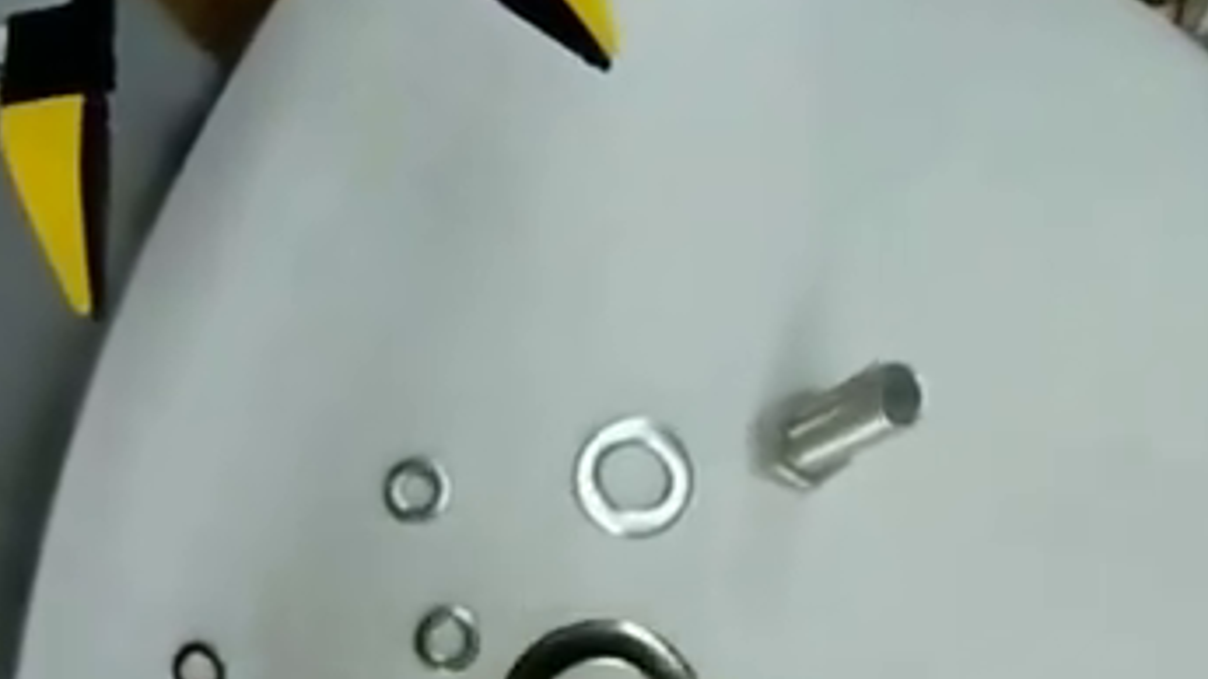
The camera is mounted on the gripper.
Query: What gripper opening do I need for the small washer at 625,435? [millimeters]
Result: 36 millimeters.
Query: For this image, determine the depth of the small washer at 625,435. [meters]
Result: 0.229 meters.
